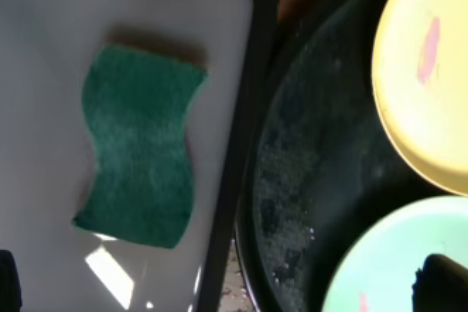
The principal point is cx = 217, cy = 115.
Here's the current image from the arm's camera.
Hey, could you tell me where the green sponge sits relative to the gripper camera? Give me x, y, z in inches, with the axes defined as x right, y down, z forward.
(-1.8, -0.7, 10.5)
